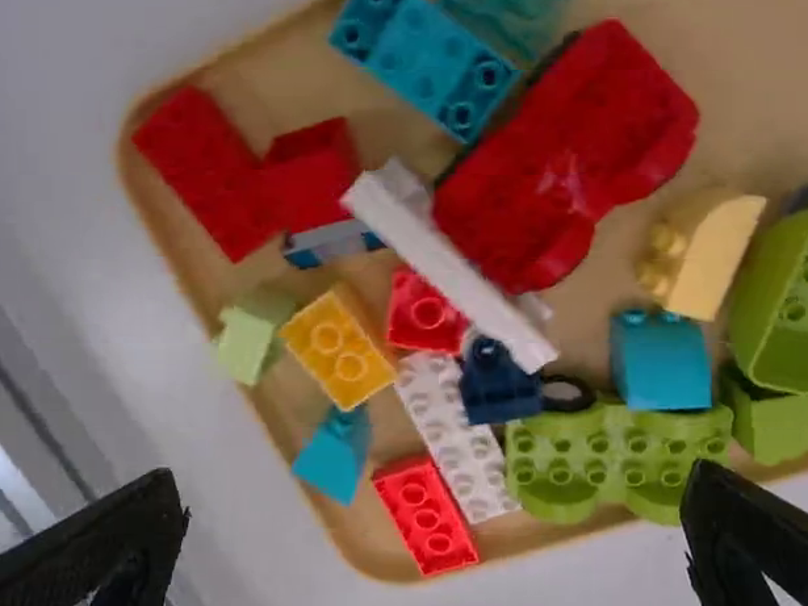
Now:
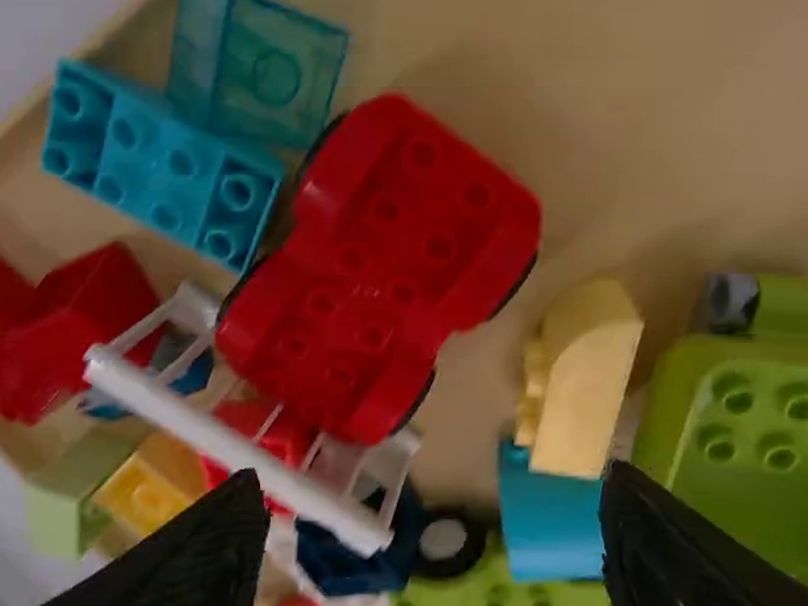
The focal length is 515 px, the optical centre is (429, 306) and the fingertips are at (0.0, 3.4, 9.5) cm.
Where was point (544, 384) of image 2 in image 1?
[685, 243]
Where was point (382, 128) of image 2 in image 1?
[609, 40]
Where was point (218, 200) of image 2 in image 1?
[471, 80]
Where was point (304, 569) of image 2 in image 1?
[460, 399]
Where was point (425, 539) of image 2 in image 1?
[549, 388]
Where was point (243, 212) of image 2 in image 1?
[489, 90]
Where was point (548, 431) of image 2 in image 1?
[684, 280]
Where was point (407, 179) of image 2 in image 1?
[619, 79]
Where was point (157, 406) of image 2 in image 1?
[400, 222]
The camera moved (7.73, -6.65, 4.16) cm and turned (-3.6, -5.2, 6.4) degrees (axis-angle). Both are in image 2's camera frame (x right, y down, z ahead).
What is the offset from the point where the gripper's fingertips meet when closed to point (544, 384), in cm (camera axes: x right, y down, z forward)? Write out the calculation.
Same point in image 1: (685, 243)
Lens distortion: small
Corrected for the turn = (685, 243) rotated by (3.6, 5.2, -6.4) degrees = (738, 173)
Disparity in y = 173 - 384 = -211 px
Pixels from centre = 173 - 306 = -133 px
Depth = (focal length * move down - pixels from centre * move ahead) / disparity = (515 * (-6.65) - (-133) * 4.16) / (-211) = (-3424.75 - (-553.28)) / (-211) = -2871.47 / (-211) = 13.6 cm
Right of the camera = (x - centre x) * depth / focal length = (544 - 429) * 13.6 / 515 = 3.0 cm
Down from the camera = (y - centre y) * depth / focal length = (384 - 306) * 13.6 / 515 = 2.1 cm
From the fingertips = (right, down, depth) - fingertips = (3.0, 2.1, 13.6) - (0.0, 3.4, 9.5) = (3.0, -1.3, 4.1) cm
Between the fingers? no
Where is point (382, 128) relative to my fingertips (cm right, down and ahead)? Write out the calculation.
Same point in image 1: (609, 40)
Lens distortion: small
Corrected for the turn = (609, 40) rotated by (3.6, 5.2, -6.4) degrees = (636, -36)
Disparity in x = 636 - 382 = 254 px
Pixels from centre = 636 - 429 = 207 px
Depth = (focal length * move right - pixels from centre * move ahead) / disparity = (515 * 7.73 - 207 * 4.16) / 254 = (3980.95 - 861.12) / 254 = 3119.83 / 254 = 12.3 cm
Right of the camera = (x - centre x) * depth / focal length = (382 - 429) * 12.3 / 515 = -1.1 cm
Down from the camera = (y - centre y) * depth / focal length = (128 - 306) * 12.3 / 515 = -4.3 cm
From the fingertips = (right, down, depth) - fingertips = (-1.1, -4.3, 12.3) - (0.0, 3.4, 9.5) = (-1.1, -7.7, 2.8) cm
Between the fingers? no
